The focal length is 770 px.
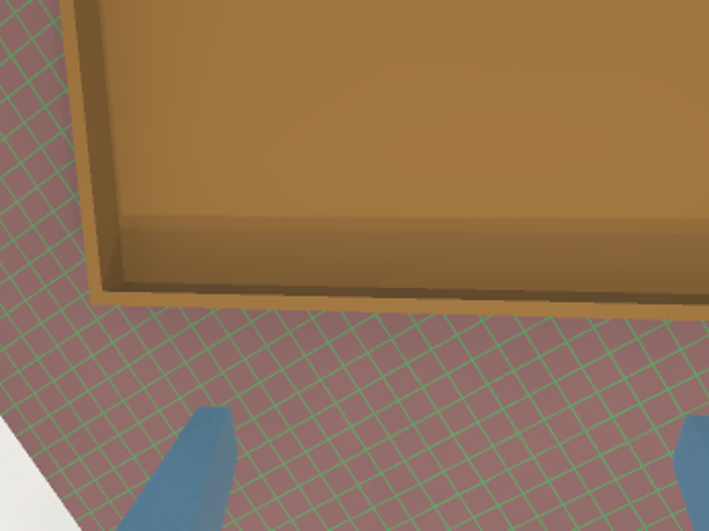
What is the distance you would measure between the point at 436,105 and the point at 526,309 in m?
0.06

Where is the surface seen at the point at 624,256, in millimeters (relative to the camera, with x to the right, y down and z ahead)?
(76, -3, 213)

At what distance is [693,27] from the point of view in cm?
19.8

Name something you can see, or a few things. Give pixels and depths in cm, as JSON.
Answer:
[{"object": "tray", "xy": [481, 82], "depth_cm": 21.2}]

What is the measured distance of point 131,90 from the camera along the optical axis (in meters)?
0.23

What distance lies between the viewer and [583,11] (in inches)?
8.01

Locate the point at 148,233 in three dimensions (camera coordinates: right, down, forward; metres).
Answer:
(-0.064, -0.010, 0.242)

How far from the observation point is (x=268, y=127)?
228 mm

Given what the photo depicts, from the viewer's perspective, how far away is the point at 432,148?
0.717 ft

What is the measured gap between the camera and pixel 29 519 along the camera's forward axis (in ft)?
2.09

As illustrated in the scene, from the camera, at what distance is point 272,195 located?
0.23 m

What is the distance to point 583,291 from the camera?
8.54 inches
